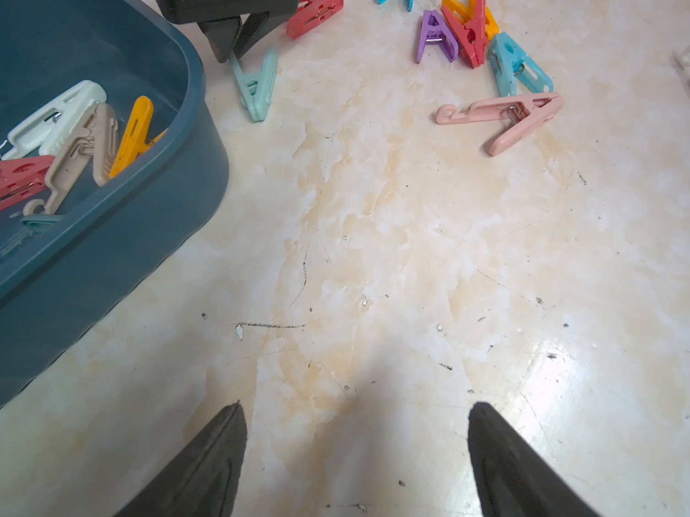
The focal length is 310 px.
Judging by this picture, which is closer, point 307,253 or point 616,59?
point 307,253

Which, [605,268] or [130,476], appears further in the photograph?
[605,268]

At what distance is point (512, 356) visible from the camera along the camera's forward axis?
15.1 cm

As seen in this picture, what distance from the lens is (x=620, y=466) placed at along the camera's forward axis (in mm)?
134

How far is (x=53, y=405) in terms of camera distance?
0.147 meters

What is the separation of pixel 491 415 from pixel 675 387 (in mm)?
131

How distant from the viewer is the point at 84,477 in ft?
0.451

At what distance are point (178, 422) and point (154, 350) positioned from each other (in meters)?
0.035

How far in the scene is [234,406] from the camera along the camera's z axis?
0.308 feet

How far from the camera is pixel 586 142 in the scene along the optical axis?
0.195 m

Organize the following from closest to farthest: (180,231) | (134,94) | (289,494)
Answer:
(289,494) < (180,231) < (134,94)

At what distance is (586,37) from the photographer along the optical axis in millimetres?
229

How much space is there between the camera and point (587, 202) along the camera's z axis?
18.0 centimetres

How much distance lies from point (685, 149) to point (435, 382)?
0.708 feet

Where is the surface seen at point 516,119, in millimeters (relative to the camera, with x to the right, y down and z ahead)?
(114, -86, 201)

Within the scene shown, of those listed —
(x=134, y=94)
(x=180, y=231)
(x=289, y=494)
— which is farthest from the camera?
(x=134, y=94)

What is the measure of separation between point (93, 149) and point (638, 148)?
0.343 m

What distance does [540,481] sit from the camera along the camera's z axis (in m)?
0.065

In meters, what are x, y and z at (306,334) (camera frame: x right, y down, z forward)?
(-0.019, 0.036, 0.156)

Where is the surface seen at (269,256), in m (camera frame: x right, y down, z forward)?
(-0.042, -0.001, 0.171)

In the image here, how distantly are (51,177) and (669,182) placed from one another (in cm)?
36.7

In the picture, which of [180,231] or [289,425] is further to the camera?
[180,231]

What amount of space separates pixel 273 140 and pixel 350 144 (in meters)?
0.051
